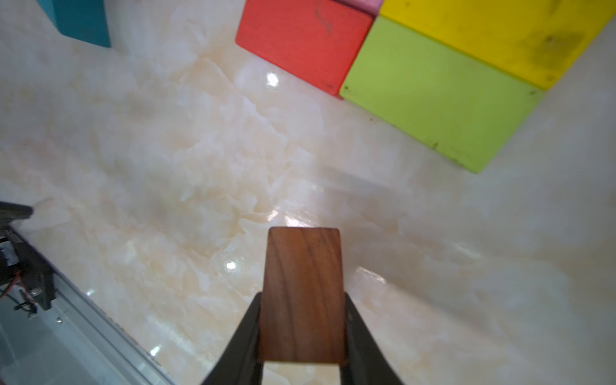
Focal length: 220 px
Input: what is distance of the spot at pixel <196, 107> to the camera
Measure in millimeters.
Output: Roughly 143 millimeters.
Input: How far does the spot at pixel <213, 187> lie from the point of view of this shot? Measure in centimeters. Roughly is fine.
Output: It's 15 centimeters away.
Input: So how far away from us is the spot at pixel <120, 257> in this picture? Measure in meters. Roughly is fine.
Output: Approximately 0.21 meters.
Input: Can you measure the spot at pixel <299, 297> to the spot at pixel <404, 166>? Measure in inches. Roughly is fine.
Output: About 3 inches.
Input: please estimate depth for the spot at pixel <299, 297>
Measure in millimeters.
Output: Somewhere near 74 millimeters.
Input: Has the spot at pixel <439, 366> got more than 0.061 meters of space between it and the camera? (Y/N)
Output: Y
